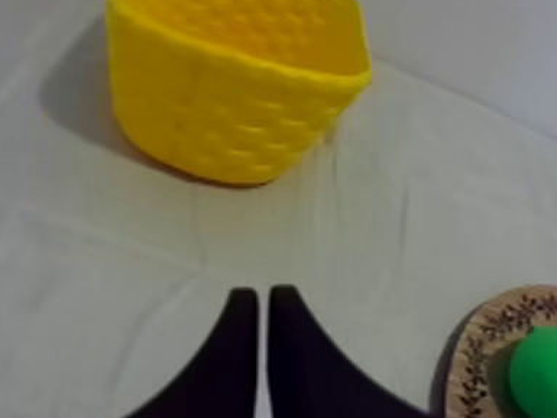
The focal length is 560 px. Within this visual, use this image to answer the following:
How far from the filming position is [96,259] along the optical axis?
0.35 m

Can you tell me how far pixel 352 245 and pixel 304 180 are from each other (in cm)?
7.5

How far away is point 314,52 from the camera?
20.50 inches

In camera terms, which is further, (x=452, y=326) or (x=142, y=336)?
(x=452, y=326)

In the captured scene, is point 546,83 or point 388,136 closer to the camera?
point 388,136

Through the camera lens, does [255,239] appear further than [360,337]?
Yes

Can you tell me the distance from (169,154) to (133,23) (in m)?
0.11

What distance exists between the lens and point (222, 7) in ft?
1.73

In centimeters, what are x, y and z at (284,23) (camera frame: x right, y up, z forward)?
(0.7, 18.3, 53.5)

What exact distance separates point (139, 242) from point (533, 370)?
0.28 meters

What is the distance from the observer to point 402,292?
41.3 centimetres

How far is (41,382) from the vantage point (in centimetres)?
27.5

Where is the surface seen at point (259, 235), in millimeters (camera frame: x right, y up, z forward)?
(-14, -19, 413)

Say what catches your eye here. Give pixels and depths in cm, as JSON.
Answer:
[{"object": "pear", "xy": [554, 375], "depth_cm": 32.7}, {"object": "basket", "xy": [233, 61], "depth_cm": 33.4}]

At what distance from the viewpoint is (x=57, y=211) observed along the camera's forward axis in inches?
14.40

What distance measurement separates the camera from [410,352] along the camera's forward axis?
14.65 inches

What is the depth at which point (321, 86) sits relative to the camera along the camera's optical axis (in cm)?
35.6

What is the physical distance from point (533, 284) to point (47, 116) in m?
0.44
